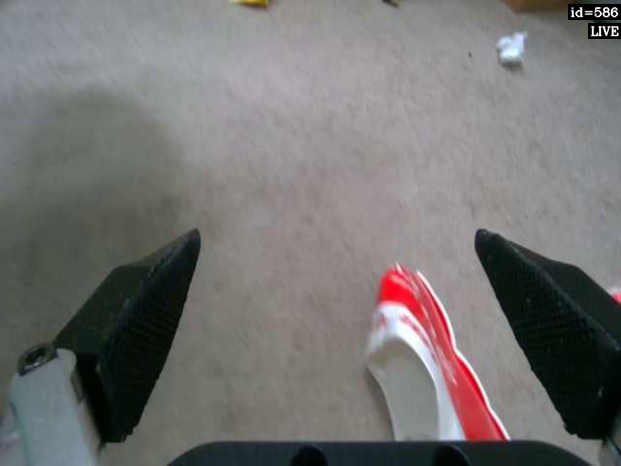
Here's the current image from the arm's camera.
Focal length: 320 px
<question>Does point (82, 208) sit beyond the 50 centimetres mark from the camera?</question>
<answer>Nope</answer>
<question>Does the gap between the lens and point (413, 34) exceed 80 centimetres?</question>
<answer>Nope</answer>
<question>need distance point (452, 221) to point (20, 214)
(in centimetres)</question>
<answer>40.6 centimetres</answer>
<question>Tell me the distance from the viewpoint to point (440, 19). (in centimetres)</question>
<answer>60.1 centimetres</answer>
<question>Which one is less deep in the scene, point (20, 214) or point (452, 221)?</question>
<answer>Point (20, 214)</answer>
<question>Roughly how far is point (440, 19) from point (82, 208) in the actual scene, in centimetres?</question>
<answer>62.6 centimetres</answer>
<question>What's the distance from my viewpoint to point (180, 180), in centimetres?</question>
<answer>30.4 centimetres</answer>
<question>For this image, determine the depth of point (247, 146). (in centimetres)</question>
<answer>33.9 centimetres</answer>
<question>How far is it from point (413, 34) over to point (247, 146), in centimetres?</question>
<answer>36.9 centimetres</answer>
